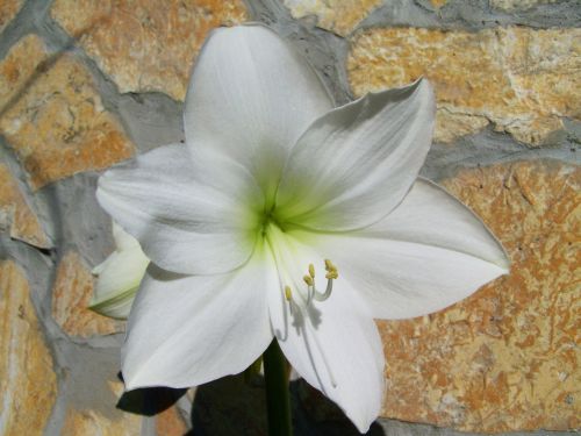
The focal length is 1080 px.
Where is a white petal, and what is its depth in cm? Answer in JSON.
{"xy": [416, 255], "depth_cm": 48.6}
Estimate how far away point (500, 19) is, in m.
0.647
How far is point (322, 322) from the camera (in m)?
0.482
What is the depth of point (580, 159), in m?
0.627
